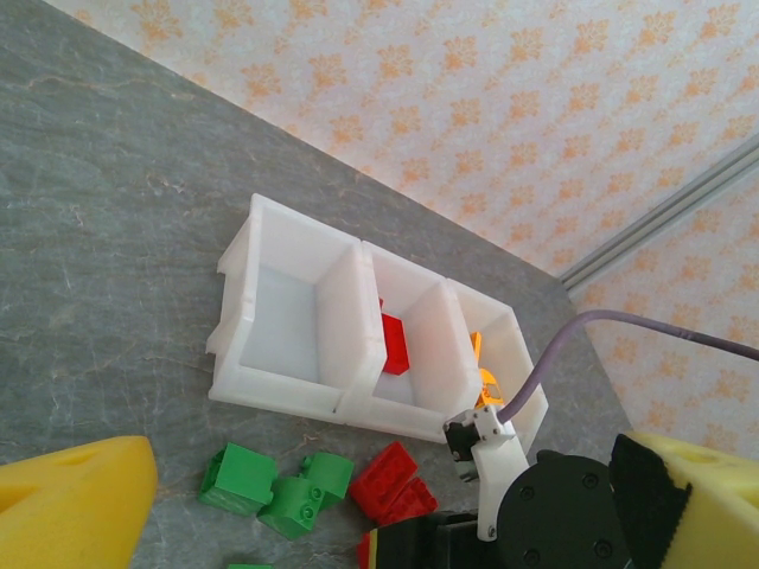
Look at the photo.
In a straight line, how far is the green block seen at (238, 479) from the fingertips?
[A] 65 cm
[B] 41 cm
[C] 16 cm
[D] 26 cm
D
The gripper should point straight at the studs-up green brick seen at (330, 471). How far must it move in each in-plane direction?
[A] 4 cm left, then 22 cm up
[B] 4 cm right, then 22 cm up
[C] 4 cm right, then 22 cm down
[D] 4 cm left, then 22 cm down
D
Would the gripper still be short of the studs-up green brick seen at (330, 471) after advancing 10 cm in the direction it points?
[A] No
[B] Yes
B
